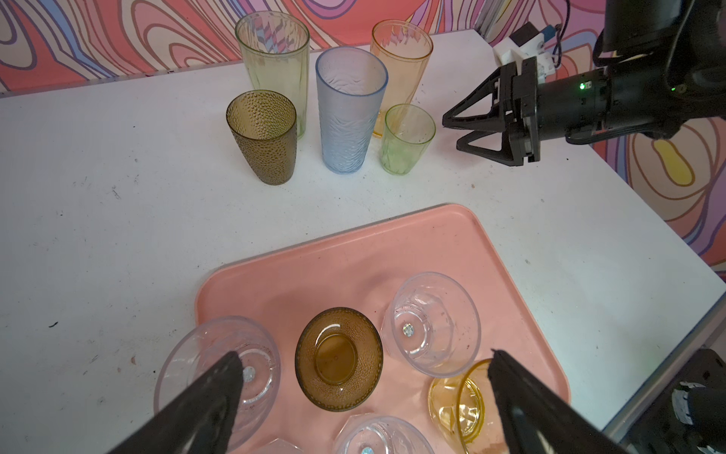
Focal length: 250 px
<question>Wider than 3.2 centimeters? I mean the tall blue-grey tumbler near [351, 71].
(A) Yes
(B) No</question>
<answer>A</answer>
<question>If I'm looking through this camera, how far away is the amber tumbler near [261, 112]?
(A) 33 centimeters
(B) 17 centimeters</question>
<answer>A</answer>
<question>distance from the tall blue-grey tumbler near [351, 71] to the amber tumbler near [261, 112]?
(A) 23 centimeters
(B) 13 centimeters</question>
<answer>B</answer>
